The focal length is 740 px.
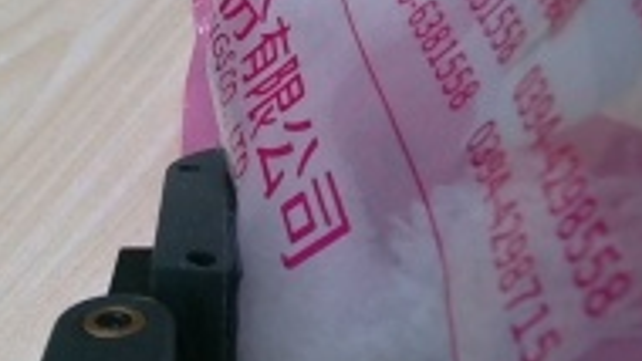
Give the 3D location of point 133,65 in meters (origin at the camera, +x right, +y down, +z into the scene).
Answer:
(-0.046, -0.028, 0.178)

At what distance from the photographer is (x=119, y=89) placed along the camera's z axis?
0.575 feet

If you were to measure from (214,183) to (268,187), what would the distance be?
1.2 cm

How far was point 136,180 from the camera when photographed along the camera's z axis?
0.525ft

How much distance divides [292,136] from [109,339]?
0.034 m

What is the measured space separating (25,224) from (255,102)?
0.282 feet

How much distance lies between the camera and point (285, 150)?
0.300 ft

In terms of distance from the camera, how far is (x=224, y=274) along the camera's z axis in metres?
0.084

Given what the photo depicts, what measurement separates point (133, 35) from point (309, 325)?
12.6cm

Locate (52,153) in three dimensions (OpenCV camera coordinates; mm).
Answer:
(-64, -6, 169)

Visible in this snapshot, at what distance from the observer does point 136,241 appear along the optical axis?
0.151 m

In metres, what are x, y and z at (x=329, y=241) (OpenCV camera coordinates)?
(0.001, 0.007, 0.082)

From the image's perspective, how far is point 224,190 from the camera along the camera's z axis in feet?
0.327

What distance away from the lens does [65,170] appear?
0.166 meters

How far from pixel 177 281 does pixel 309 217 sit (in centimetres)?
1.7

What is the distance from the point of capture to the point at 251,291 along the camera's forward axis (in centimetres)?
8.7

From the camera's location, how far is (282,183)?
90 millimetres
